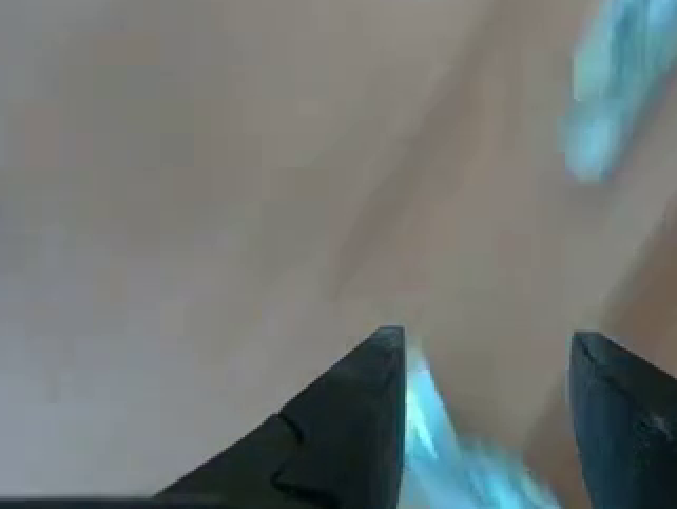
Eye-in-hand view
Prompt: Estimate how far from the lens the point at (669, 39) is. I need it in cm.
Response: The depth is 14.9cm.

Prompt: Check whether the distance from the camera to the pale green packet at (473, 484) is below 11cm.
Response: No

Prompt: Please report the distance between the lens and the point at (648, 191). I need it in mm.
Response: Around 164mm.

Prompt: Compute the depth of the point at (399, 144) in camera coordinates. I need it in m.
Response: Roughly 0.143m from the viewpoint.

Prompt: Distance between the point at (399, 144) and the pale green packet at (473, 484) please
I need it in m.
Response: About 0.084m.

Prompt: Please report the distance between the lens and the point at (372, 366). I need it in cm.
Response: Maybe 9.2cm.

